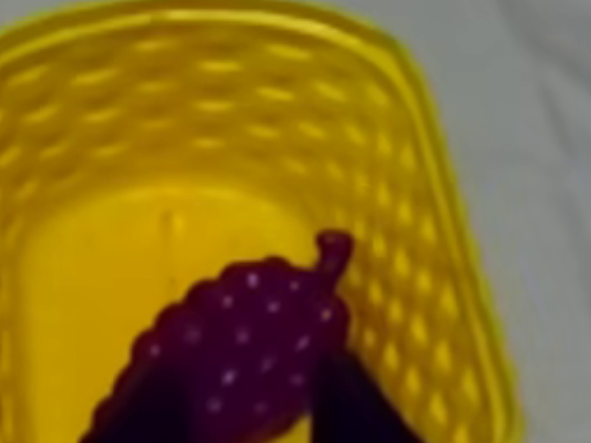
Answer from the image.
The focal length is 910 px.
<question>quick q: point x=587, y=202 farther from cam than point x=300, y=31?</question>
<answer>yep</answer>
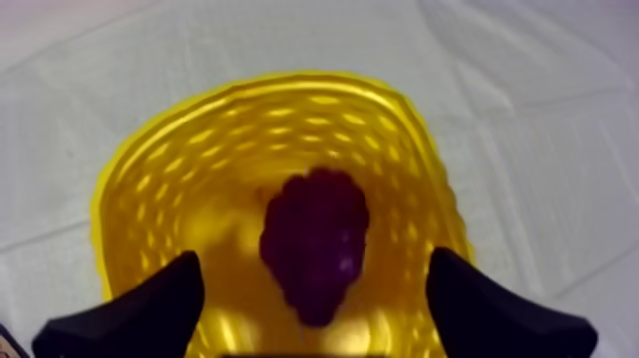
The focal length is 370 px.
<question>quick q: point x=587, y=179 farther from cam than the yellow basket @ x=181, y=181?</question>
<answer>yep</answer>
